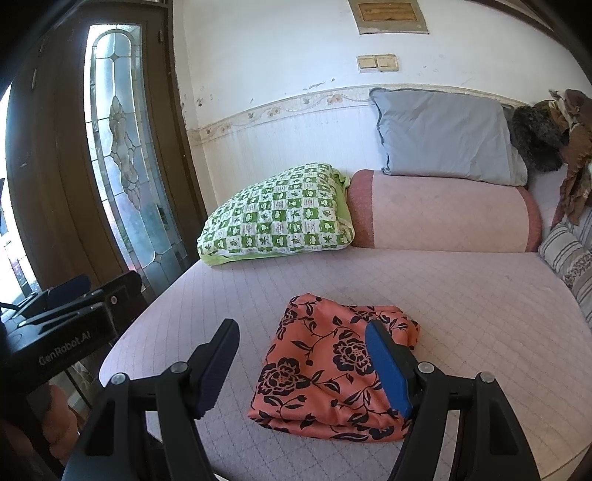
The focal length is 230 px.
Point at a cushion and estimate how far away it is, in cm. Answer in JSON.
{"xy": [434, 134], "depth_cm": 64.3}
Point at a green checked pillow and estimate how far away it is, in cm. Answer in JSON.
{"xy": [296, 211], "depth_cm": 69.0}
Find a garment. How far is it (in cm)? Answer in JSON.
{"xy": [319, 386], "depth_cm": 28.7}
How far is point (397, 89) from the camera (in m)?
0.649
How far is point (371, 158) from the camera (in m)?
0.890
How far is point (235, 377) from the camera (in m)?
0.365
